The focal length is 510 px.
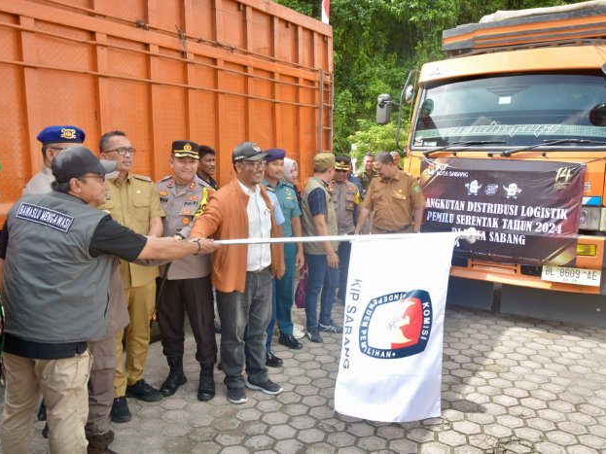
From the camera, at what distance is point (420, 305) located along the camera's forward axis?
10.0ft

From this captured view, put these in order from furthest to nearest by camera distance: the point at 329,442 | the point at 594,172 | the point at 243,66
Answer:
1. the point at 243,66
2. the point at 594,172
3. the point at 329,442

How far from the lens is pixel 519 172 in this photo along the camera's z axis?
4686mm

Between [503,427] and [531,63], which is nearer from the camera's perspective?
[503,427]

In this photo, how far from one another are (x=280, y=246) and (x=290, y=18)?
3308 millimetres

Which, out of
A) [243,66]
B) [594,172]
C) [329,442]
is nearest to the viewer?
[329,442]

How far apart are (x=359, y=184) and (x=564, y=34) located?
275 centimetres

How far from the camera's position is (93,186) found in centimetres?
234

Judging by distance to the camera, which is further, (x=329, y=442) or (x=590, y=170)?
(x=590, y=170)

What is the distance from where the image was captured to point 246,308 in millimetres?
3555

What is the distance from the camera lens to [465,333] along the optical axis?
16.2ft

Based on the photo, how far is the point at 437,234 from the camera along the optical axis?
10.2 ft

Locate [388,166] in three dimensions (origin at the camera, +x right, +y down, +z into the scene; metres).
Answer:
(0.87, -0.61, 5.15)

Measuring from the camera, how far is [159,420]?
10.8ft

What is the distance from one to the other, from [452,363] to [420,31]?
15355 millimetres

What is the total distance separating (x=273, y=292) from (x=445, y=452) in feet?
6.21

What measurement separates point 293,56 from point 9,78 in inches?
138

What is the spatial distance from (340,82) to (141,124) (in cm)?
1397

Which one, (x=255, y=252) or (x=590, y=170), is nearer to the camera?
(x=255, y=252)

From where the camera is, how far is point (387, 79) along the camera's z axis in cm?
1692

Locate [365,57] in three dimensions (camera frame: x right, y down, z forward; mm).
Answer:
(2079, -5659, 16960)

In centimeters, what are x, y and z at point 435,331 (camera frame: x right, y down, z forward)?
(80, 63, 307)

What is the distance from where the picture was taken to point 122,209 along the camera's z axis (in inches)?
130
